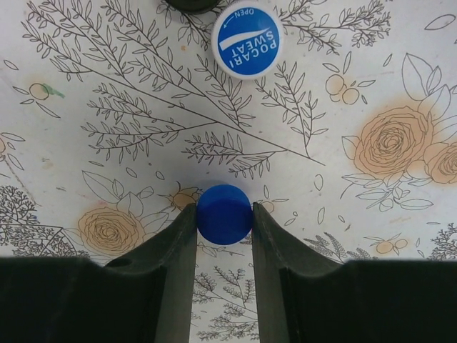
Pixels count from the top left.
Question: If this photo were cropped to just its right half, would most of the floral table cover located at (x=124, y=121) survive the crop? Format: JSON
Answer: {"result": "no"}

Question: When adding a border on one side to centre the floral table cover located at (x=124, y=121), which side is left without a border, right or left? Format: JSON
Answer: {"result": "right"}

